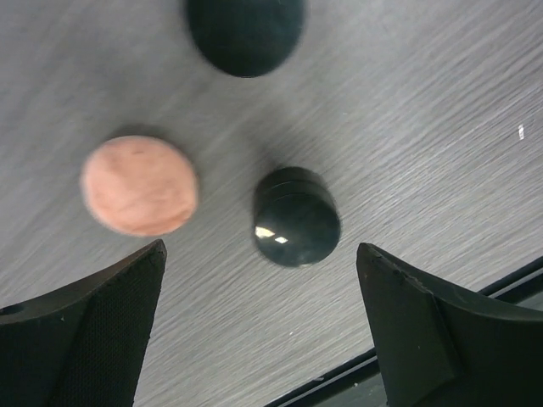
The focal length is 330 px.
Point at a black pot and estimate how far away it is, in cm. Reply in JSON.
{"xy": [297, 216], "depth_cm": 15.9}
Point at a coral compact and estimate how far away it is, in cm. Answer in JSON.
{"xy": [140, 187], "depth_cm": 17.1}
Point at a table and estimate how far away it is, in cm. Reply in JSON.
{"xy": [441, 119], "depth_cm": 17.4}
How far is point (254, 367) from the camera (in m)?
0.266
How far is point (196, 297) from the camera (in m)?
0.226
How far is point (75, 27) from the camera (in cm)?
14.5
